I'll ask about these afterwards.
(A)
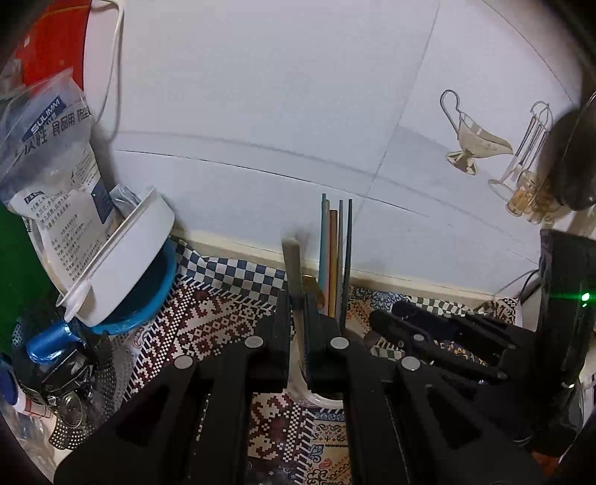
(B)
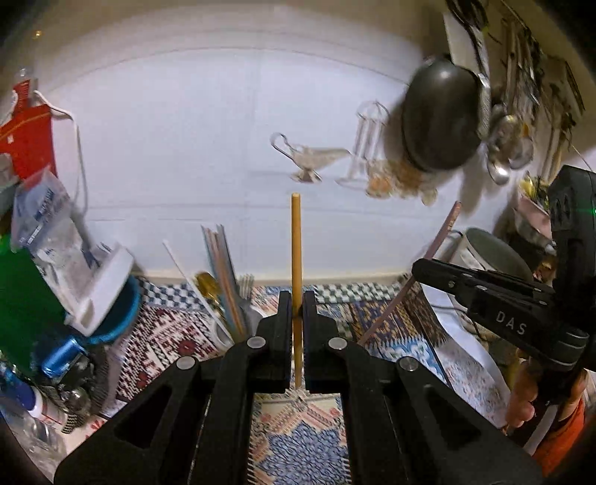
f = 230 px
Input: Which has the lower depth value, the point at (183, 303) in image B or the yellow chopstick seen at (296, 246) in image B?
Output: the yellow chopstick seen at (296, 246) in image B
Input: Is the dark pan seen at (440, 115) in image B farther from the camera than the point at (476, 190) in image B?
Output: no
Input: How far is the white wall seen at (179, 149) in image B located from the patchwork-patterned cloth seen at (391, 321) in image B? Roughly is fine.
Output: approx. 55 cm
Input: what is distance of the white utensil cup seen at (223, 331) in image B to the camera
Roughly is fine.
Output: approx. 32 cm
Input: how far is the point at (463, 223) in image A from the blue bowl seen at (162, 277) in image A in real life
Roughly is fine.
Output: approx. 42 cm
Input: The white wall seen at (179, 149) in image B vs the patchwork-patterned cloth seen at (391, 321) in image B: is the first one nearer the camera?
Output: yes
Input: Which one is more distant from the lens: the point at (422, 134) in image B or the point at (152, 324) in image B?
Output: the point at (152, 324) in image B
